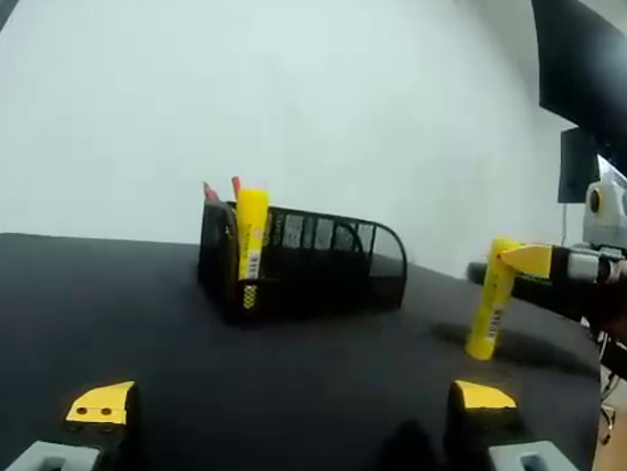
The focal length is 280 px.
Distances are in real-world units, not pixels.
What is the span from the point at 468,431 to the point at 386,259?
0.740m

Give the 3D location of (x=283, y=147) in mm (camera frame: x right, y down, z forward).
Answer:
(-70, -218, 666)

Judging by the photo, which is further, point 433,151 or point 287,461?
point 433,151

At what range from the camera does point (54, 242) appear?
36.7 centimetres

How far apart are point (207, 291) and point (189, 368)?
0.494 feet

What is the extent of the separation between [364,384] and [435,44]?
127.9cm

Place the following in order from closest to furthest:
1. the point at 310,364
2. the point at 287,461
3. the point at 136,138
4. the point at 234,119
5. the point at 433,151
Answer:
the point at 287,461, the point at 310,364, the point at 136,138, the point at 234,119, the point at 433,151

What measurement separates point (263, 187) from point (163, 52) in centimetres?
42.0

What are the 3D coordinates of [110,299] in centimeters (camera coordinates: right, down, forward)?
(-18.7, 5.5, 20.5)

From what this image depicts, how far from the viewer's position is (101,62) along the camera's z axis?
0.396 metres

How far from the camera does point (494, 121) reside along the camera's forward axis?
1199 mm

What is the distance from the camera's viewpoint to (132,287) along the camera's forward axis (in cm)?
24.9

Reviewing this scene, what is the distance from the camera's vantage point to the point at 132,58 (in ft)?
1.430

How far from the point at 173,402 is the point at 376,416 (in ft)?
0.351

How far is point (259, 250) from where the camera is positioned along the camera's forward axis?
25.7cm

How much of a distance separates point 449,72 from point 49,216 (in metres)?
1.434

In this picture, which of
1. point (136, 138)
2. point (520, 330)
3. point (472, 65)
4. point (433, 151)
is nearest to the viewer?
point (520, 330)

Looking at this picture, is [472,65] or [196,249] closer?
[196,249]

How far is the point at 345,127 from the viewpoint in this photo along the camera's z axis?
746mm

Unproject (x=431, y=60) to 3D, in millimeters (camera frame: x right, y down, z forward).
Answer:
(486, -713, 897)

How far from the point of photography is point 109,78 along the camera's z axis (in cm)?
41.8

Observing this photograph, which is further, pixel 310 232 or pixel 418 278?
pixel 418 278

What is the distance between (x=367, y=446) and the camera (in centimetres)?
10.2
